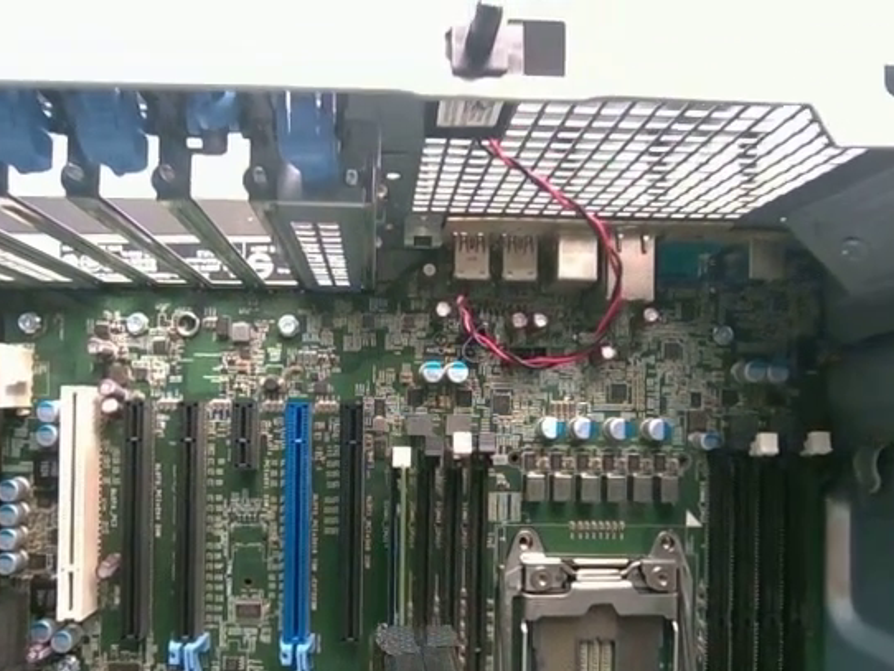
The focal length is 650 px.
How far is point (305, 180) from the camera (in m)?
0.144
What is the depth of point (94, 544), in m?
0.246
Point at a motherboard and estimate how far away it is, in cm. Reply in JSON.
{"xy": [315, 473], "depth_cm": 25.3}
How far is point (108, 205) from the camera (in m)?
0.153
